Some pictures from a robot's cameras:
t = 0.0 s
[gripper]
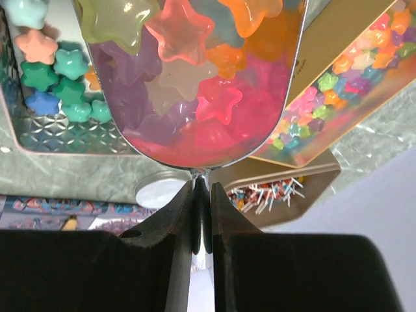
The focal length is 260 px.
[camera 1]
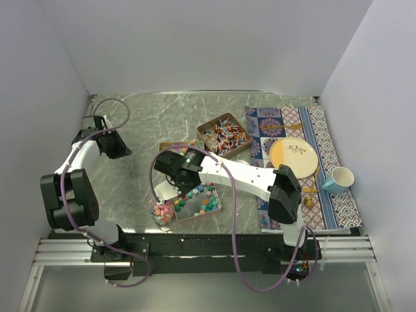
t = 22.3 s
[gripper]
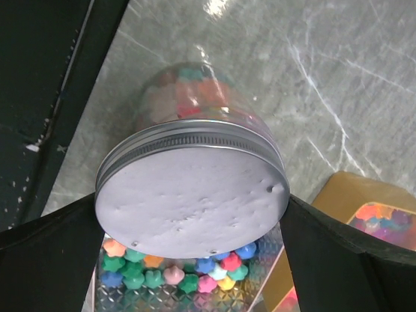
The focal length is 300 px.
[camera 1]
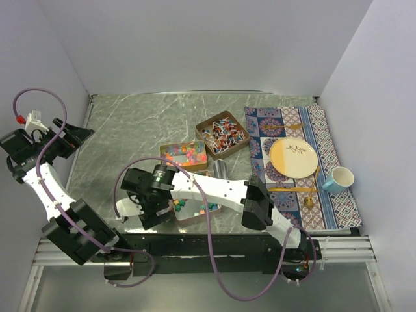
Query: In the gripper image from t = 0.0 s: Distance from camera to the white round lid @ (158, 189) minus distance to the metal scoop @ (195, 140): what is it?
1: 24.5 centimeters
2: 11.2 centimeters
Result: 1: 24.5 centimeters
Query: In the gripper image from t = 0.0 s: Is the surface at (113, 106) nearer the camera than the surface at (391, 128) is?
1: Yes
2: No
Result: 1: Yes
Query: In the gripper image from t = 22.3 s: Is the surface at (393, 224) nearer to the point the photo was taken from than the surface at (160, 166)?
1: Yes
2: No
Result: 2: No
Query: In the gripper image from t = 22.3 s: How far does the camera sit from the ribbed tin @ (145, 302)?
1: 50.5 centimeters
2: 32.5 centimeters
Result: 2: 32.5 centimeters
